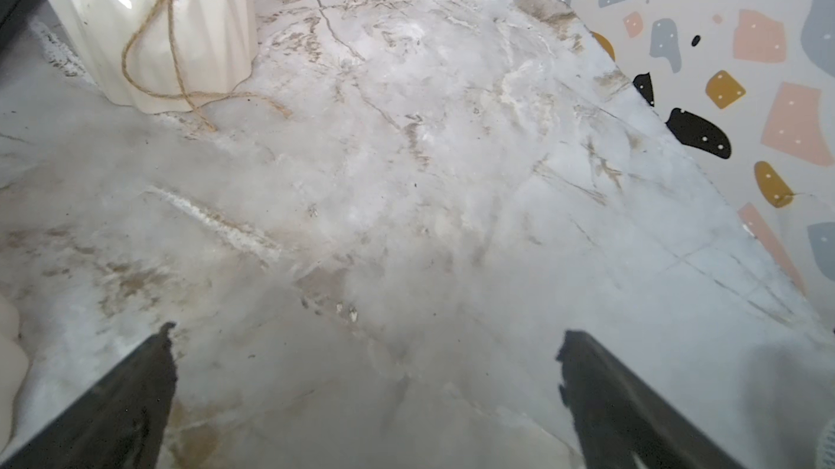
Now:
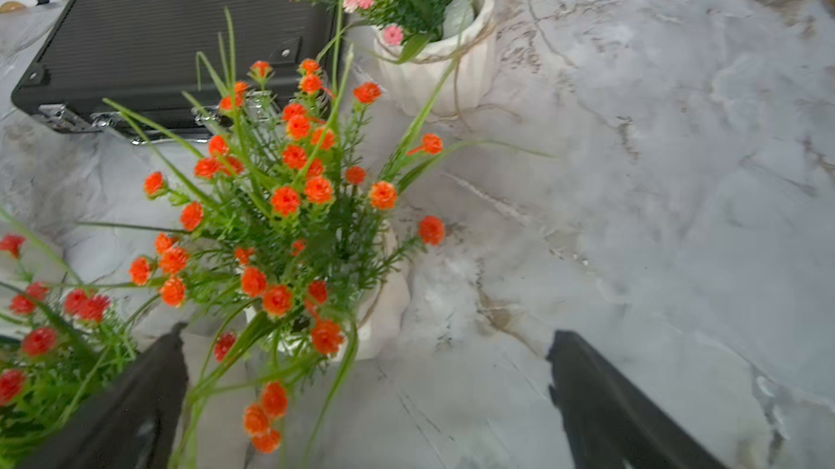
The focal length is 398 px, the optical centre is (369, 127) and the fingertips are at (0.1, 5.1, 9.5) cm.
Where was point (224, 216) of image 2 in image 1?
out of view
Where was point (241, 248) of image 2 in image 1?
out of view
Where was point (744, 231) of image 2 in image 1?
[545, 250]
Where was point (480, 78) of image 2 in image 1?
[222, 42]
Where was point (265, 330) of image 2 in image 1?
out of view
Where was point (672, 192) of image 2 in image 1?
[465, 205]
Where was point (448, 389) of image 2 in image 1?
out of view
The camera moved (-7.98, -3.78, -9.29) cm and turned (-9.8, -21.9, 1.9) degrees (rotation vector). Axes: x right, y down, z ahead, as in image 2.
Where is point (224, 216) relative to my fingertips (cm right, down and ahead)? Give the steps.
Match in image 1: out of view, so can't triangulate
Depth by eye: about 14.9 cm
Right of the camera: about -5.5 cm
Down from the camera: about 3.1 cm
Offset = (right, down, depth) - fingertips = (-5.5, 3.1, 14.9) - (0.1, 5.1, 9.5) = (-5.6, -2.0, 5.4) cm
Between the fingers? no
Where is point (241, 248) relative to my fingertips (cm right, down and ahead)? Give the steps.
Match in image 1: out of view, so can't triangulate
Depth by eye: about 14.5 cm
Right of the camera: about -4.7 cm
Down from the camera: about 4.1 cm
Offset = (right, down, depth) - fingertips = (-4.7, 4.1, 14.5) - (0.1, 5.1, 9.5) = (-4.8, -1.0, 5.0) cm
Between the fingers? no
